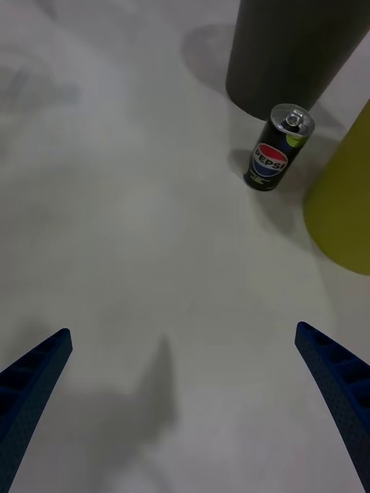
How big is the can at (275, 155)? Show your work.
Real span ≈ 11.2 cm
Opposite edges: (259, 190), (298, 107)
Apparent span = √((298 − 259)² + (190 − 107)²) = 92 px
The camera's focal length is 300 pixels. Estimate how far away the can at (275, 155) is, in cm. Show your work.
Depth = focal length × real span ÷ apparent span = 300 × 11.2 ÷ 92 = 36.5 cm
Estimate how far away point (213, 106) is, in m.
0.485
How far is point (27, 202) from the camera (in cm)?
33.9
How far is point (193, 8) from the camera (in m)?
0.607
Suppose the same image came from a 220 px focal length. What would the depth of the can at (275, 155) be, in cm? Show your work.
Depth = focal length × real span ÷ apparent span = 220 × 11.2 ÷ 92 = 26.8 cm
